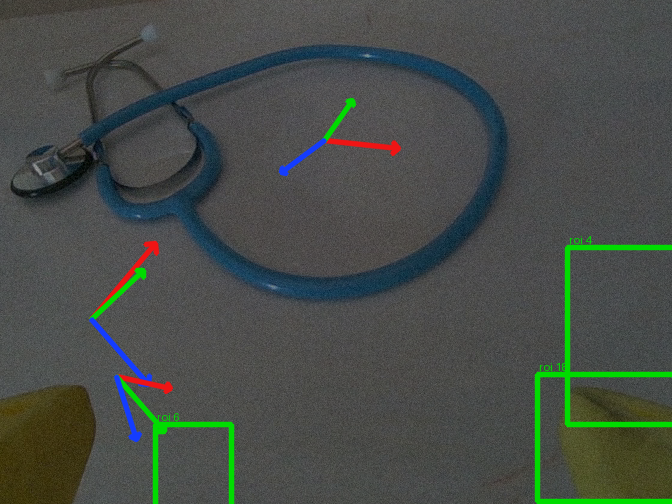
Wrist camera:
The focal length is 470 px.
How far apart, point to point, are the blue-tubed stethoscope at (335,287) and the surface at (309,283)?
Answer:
11 mm
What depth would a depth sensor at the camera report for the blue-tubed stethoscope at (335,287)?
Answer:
192 mm
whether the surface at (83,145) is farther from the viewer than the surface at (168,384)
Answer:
yes
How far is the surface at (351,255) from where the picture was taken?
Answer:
205 mm
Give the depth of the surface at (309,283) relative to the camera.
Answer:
194 mm
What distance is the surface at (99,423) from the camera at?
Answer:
171 mm
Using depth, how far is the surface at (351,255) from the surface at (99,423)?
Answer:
118 mm
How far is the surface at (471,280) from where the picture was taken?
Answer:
192 mm
